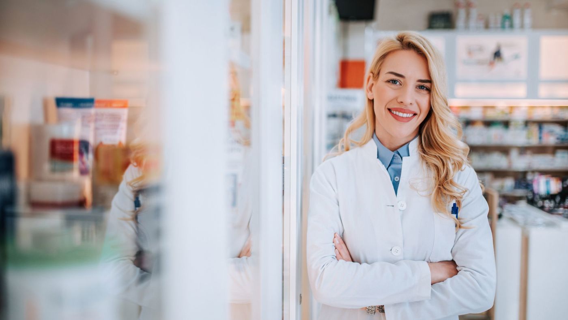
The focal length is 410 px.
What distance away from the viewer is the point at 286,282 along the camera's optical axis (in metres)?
1.32

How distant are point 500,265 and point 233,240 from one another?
2.35 metres

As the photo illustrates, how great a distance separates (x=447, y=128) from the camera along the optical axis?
4.35ft

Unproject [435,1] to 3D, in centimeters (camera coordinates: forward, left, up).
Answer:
(528, -193, 203)

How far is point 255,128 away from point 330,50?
2723 millimetres

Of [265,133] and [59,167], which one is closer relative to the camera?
[59,167]

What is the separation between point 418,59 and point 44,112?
1.19 m

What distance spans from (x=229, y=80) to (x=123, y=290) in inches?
15.6

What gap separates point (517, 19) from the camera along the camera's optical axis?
192 inches

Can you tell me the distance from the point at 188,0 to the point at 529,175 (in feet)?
18.6

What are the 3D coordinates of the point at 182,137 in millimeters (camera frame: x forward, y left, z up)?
(417, 103, 22)

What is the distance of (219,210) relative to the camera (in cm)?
51

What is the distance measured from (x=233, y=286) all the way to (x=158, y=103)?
1.36 feet

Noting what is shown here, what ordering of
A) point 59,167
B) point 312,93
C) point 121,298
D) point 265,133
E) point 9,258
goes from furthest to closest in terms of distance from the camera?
point 312,93
point 265,133
point 121,298
point 59,167
point 9,258

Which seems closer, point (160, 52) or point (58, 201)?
point (58, 201)

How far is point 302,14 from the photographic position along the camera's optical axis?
1535mm

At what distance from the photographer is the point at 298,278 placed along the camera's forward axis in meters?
1.55

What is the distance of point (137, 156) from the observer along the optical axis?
1.21ft

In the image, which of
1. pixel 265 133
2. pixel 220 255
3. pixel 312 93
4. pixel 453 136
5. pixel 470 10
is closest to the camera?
pixel 220 255

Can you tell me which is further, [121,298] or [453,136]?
[453,136]

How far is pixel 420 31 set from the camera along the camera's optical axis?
512 centimetres

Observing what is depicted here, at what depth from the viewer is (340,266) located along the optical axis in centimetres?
119

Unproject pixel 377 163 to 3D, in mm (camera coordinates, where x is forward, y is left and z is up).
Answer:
(1348, -304, -11)
